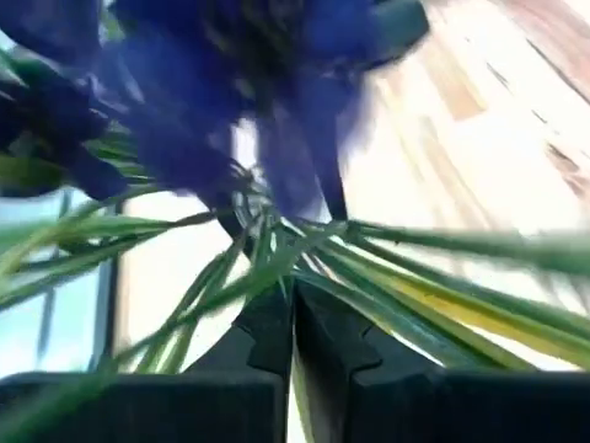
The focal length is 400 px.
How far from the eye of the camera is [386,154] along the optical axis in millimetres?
400

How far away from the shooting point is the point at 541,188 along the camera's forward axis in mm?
324

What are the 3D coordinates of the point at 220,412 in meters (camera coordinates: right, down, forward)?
(-0.007, 0.017, 0.035)

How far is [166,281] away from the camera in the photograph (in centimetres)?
43.9

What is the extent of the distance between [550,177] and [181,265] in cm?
35.5

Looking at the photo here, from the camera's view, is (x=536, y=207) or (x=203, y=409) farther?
(x=536, y=207)

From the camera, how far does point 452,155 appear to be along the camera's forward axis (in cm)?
36.9

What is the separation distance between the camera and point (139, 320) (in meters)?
0.429

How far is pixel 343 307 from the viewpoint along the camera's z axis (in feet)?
0.273

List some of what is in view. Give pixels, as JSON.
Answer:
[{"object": "blossoms", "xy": [231, 99]}]

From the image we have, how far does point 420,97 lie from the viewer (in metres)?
0.414

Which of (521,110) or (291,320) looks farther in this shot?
(521,110)

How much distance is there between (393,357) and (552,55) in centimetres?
41.2

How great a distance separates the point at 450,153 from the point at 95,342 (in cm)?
42.1

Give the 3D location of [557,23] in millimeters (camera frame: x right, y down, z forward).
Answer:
(240, -181, 388)

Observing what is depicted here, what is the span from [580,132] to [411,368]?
1.162 feet

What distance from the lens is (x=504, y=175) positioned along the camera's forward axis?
34.1 cm

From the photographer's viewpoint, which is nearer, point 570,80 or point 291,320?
point 291,320
